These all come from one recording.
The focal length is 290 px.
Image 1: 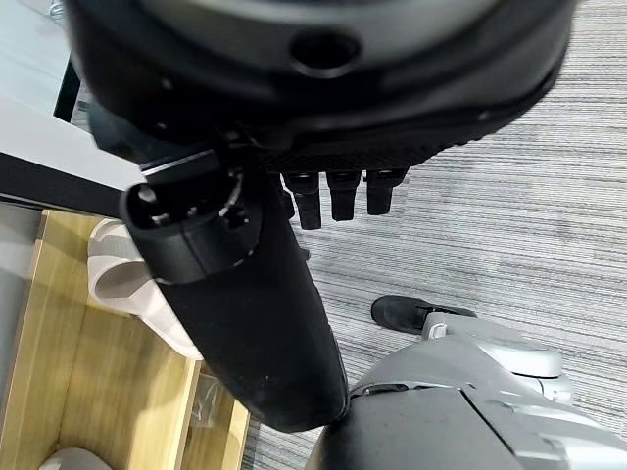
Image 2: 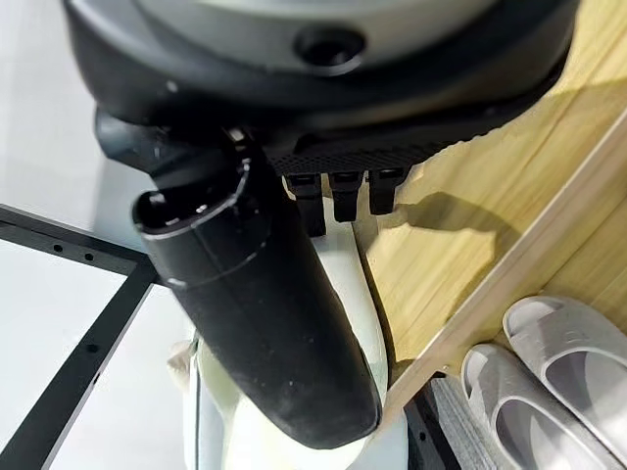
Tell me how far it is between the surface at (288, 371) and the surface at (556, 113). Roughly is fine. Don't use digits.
Fifteen centimetres.
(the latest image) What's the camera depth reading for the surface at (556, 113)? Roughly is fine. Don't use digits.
Twelve centimetres.
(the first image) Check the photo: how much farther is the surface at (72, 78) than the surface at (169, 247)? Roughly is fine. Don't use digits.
Eighty-five centimetres.
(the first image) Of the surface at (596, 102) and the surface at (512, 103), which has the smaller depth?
The surface at (512, 103).
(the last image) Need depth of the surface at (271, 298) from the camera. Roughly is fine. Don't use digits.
Seven centimetres.
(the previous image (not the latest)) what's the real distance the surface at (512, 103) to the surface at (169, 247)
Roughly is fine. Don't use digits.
Seven centimetres.
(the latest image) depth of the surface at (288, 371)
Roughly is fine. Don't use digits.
Eight centimetres.
